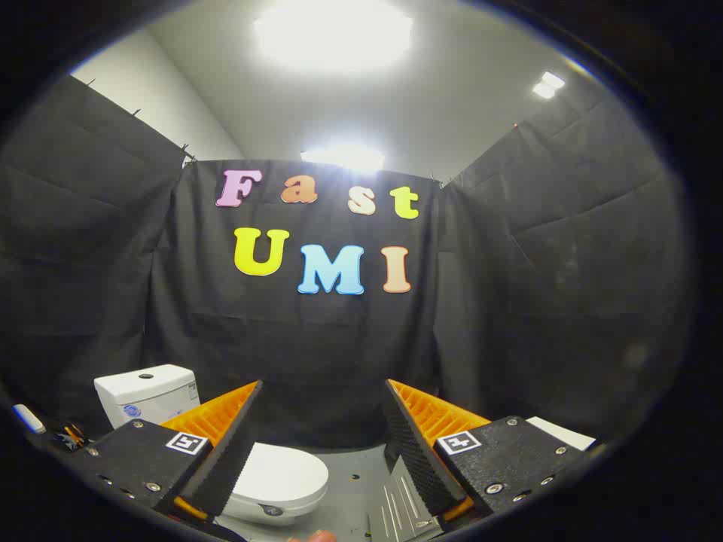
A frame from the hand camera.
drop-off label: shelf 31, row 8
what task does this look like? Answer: It looks like a gripper task involving the toilet, though the exact action isn't clear.
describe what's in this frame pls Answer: A fisheye view from a two-jaw gripper facing a white toilet in a space hung with black cloth, with colourful letters on the back wall.
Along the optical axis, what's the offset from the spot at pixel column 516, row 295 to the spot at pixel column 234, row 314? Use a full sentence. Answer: Depth-wise, the spot at pixel column 234, row 314 exceeds the spot at pixel column 516, row 295 by 30.3 centimeters.
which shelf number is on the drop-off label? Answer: shelf 31
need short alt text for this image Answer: Gripper view of a mock bathroom
